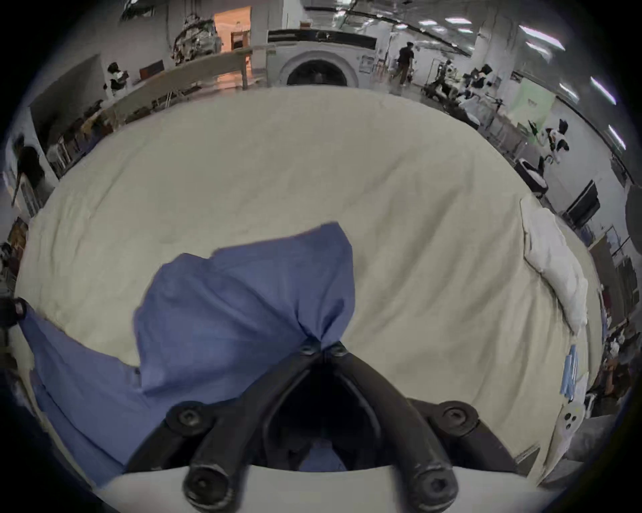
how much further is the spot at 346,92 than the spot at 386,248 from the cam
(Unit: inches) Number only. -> 10.1
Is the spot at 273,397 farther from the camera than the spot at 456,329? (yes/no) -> No
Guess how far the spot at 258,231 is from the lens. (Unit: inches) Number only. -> 6.5
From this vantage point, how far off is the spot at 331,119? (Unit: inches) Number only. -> 11.4
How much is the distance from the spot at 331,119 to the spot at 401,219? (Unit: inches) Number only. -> 9.7
